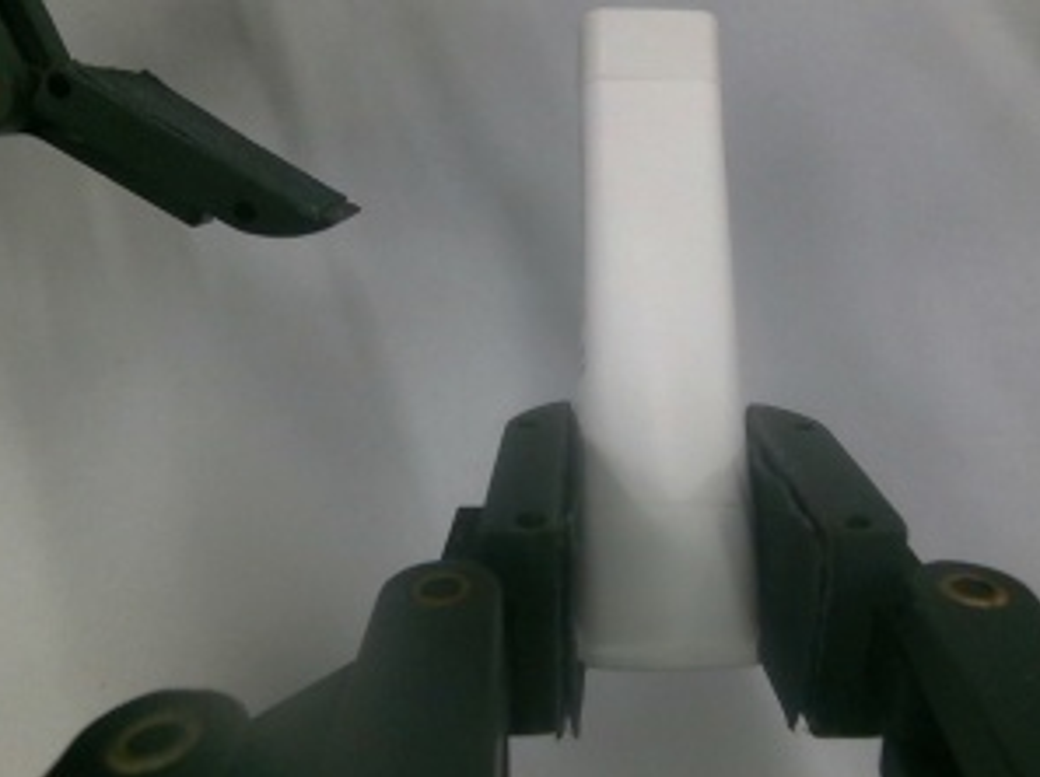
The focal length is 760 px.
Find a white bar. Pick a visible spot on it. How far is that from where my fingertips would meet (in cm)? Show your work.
Where the fingertips would meet: pixel (650, 477), depth ≈ 11.2 cm
White bar: pixel (667, 614), depth ≈ 7.9 cm
Ahead = object depth − fingertip depth = 7.9 − 11.2 = -3.3 cm
Right of the fingertips ≈ -0.1 cm
Down from the fingertips ≈ 1.2 cm
Total distance = √(ahead² + right² + down²) = √((-3.3)² + (-0.1)² + 1.2²) = 3.5 cm
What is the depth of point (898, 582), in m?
0.069
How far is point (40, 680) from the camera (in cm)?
15.7
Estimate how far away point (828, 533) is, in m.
0.067
